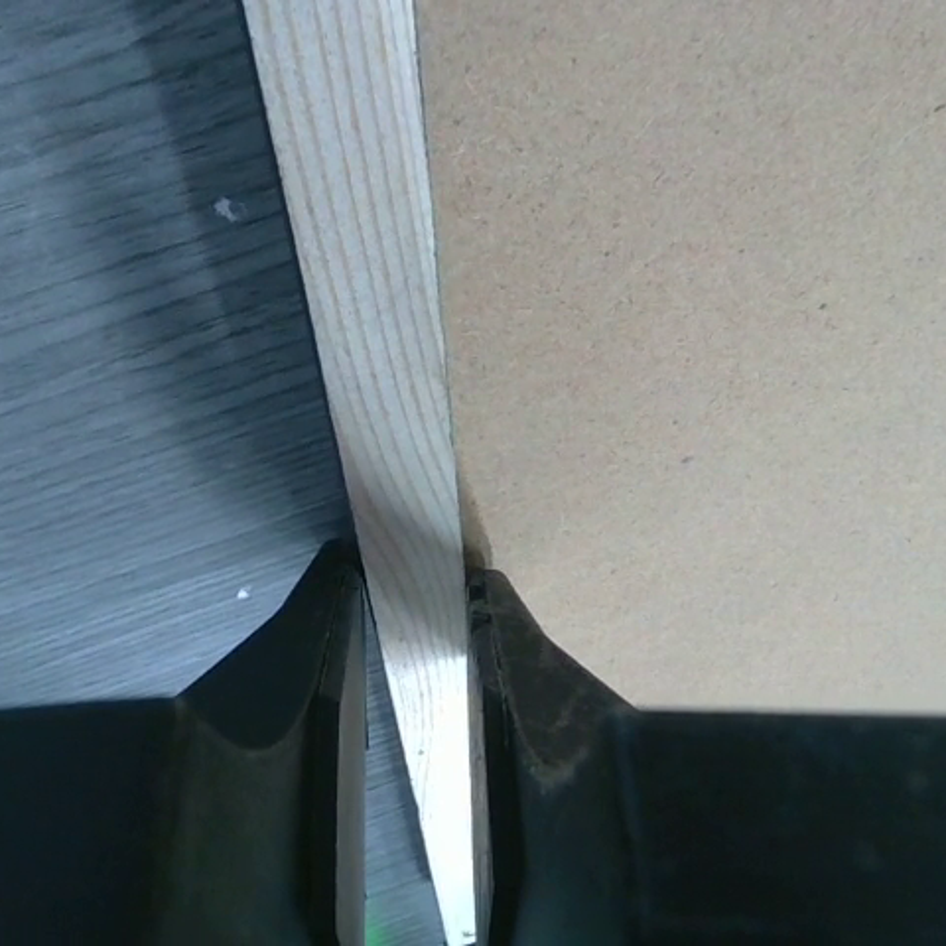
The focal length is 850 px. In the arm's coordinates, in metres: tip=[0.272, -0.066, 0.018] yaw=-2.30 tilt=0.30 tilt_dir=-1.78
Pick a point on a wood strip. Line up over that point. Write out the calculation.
Wood strip: at (332, 48)
Going straight down, the gripper lands at: (419, 557)
Offset right in the image ≈ -0.009 m
Offset up in the image ≈ 0.086 m
Image right, in the arm's axes = (cos(yaw), sin(yaw)) = (cos(-2.30), sin(-2.30)) = (-0.666, -0.746)
Image up, in the arm's axes = (-sin(yaw), cos(yaw)) = (0.746, -0.666)
Move = offset right × image right + offset up × image up = -0.009 × (-0.666, -0.746) + 0.086 × (0.746, -0.666) = (0.070, -0.051) m
New position = tip + move = (0.272, -0.066) + (0.070, -0.051) = (0.342, -0.117) m
Length of the move = √(0.070² + (-0.051)²) = 0.087 m
Already lined up (within 0.02 m)? 0.087 ≥ 0.02, so no
